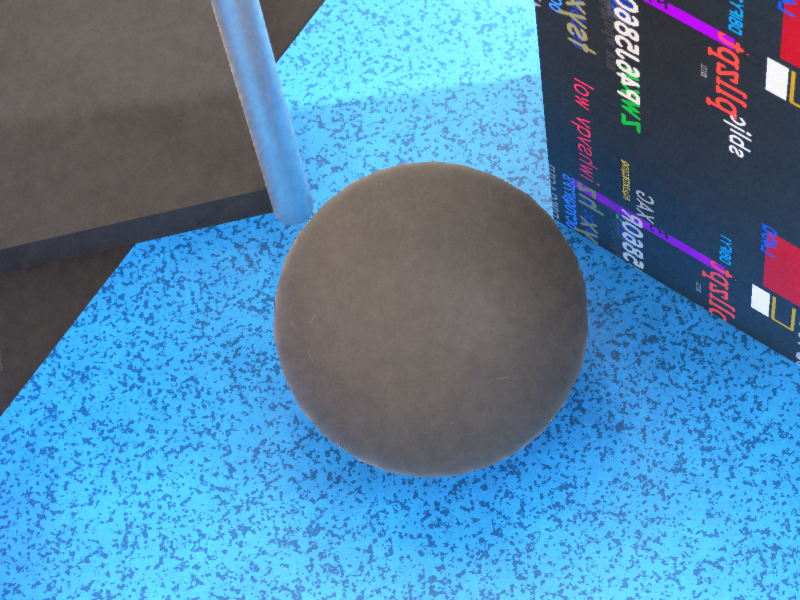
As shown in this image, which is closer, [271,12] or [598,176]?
[598,176]

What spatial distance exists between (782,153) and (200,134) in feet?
0.52

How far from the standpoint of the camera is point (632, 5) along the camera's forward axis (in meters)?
0.44

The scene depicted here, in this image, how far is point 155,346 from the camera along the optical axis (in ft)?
1.76

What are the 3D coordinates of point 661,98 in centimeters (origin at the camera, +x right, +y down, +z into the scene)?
(5.2, -4.0, 46.1)

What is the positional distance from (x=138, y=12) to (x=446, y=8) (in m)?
0.07

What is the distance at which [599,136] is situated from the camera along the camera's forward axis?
492 mm

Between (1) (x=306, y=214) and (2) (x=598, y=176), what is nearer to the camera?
(2) (x=598, y=176)

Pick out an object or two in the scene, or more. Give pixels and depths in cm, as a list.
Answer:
- ball (431,319): 46.1 cm

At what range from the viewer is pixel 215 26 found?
56.3 cm

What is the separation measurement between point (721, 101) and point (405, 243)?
6.9 centimetres

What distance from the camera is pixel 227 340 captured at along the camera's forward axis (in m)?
0.54

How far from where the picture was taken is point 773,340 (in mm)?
515

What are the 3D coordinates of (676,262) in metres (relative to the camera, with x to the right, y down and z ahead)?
(0.061, -0.008, 0.516)

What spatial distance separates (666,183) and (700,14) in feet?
0.22

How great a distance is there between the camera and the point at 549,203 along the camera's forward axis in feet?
1.78

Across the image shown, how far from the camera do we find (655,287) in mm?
531
